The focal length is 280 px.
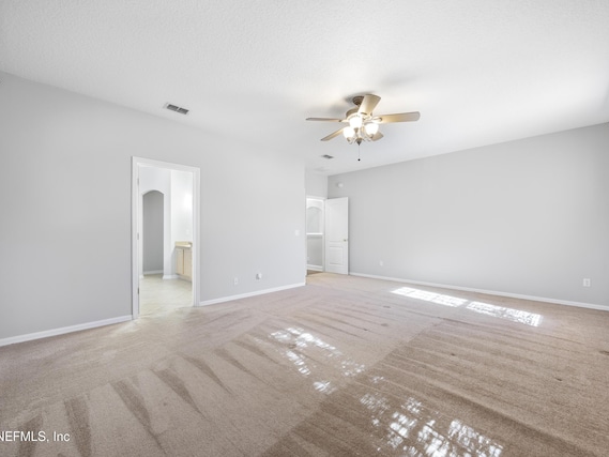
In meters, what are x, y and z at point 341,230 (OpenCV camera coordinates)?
(1.01, 0.06, 7.72)

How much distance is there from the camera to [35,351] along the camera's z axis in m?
2.65

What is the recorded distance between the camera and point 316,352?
276cm

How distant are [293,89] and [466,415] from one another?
3.34 metres

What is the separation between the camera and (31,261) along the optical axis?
2919mm

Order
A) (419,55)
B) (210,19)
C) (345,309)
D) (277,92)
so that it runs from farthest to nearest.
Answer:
(345,309) → (277,92) → (419,55) → (210,19)

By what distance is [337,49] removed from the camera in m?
2.51

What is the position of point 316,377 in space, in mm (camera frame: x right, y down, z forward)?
(91, 1226, 2300)

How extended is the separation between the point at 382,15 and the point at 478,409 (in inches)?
115

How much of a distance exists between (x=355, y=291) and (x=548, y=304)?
3088mm

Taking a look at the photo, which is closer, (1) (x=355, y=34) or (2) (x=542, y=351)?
(1) (x=355, y=34)

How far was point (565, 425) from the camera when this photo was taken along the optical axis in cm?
180

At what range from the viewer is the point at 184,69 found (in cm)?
279

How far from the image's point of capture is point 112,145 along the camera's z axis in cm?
350

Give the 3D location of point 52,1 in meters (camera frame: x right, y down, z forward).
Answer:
(-1.81, -1.63, 1.94)

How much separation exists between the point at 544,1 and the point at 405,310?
362 centimetres

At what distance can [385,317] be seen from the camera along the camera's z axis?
3925 millimetres

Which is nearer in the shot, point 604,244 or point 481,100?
point 481,100

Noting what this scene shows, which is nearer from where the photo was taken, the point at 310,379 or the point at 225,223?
the point at 310,379

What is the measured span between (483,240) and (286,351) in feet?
15.2

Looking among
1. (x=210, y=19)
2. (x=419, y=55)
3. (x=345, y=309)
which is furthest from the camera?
(x=345, y=309)

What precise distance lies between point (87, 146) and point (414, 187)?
6004mm

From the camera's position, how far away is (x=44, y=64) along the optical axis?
2.66m
